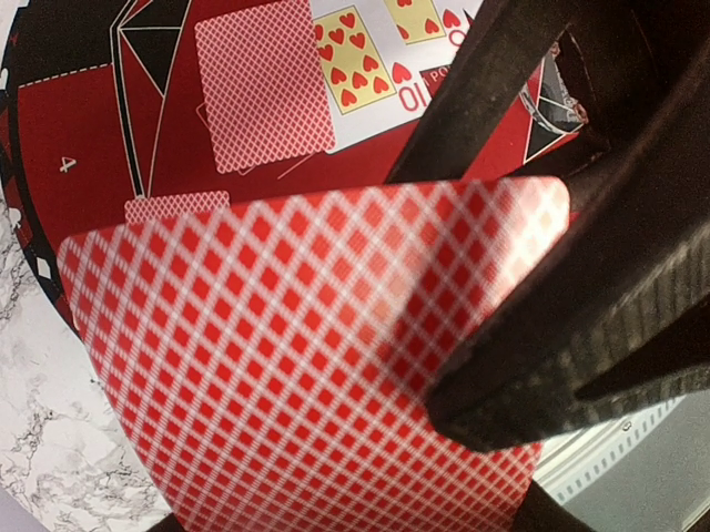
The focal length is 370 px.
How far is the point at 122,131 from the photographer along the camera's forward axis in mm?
168

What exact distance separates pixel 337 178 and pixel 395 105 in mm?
49

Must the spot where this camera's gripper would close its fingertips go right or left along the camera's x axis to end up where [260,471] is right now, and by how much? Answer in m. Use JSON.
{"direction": "left", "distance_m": 0.016}

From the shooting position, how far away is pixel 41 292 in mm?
185

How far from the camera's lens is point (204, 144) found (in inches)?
6.96

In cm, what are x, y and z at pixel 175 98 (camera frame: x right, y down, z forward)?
(-9.9, -9.4, 16.8)

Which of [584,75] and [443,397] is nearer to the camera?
[443,397]

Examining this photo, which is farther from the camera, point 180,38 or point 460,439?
point 180,38

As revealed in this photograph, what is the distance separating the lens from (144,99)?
0.544ft

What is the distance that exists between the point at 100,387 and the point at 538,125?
32.6 centimetres

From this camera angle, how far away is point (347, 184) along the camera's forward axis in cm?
19.0

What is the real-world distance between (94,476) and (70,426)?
0.171ft

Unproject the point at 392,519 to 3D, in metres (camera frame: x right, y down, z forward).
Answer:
(0.005, 0.043, 0.056)

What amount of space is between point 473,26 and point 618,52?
0.033 m

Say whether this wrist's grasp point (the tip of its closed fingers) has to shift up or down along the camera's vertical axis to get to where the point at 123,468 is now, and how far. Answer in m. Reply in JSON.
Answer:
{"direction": "down", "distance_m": 0.098}

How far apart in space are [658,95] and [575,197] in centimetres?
3.5

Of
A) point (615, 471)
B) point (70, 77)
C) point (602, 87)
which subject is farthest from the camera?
point (615, 471)

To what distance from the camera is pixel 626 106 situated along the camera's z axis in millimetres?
65

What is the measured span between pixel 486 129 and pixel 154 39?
195mm

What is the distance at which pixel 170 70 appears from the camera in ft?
0.536

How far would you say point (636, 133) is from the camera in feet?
0.227

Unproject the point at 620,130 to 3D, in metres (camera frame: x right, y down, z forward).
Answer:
(0.061, -0.034, 0.069)

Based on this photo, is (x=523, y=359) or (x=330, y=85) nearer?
(x=523, y=359)

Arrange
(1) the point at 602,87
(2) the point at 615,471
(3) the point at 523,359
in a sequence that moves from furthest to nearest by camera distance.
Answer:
1. (2) the point at 615,471
2. (1) the point at 602,87
3. (3) the point at 523,359

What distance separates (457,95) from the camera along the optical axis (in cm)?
6.2

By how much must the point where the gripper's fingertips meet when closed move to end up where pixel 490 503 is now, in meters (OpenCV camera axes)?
(0.023, -0.010, -0.035)

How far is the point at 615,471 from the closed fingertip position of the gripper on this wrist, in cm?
35.1
